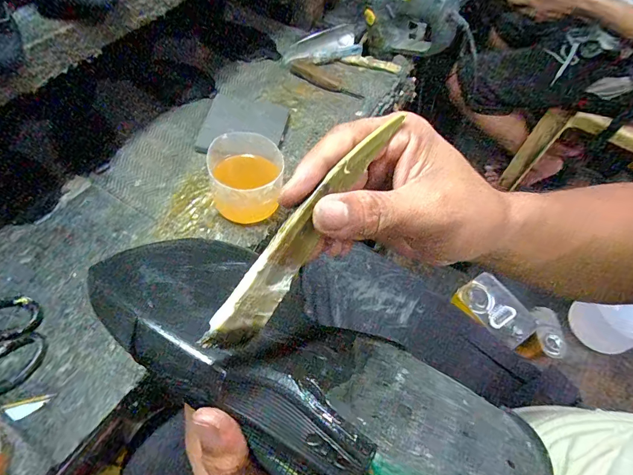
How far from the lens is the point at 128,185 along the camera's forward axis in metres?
0.52

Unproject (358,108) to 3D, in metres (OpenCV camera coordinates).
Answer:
(0.066, -0.210, 0.618)

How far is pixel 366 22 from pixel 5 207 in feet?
2.17

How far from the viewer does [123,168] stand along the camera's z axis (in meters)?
0.53

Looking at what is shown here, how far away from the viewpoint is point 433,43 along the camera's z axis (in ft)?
2.29

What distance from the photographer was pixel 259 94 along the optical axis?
622 millimetres

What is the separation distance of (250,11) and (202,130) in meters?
0.25

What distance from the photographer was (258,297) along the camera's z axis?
169 millimetres

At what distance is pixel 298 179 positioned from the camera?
0.17 meters

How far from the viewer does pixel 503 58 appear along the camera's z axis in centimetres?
92.9

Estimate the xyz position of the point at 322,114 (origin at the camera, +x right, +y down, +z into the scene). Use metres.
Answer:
(0.009, -0.196, 0.603)

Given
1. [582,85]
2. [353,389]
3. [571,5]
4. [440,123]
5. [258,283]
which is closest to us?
[258,283]

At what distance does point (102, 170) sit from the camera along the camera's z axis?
20.91 inches

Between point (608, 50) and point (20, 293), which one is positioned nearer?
point (20, 293)

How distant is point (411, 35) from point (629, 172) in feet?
2.32

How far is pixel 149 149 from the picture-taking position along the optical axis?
1.814 feet

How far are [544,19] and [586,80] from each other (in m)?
0.20

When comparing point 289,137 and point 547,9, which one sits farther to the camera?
point 547,9

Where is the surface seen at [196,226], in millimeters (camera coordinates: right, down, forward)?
(-155, -14, 482)

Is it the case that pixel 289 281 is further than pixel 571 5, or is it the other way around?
pixel 571 5

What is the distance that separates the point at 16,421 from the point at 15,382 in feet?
0.14

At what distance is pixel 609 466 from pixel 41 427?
1.546 ft

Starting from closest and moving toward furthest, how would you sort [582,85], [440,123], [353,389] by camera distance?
[353,389] < [582,85] < [440,123]
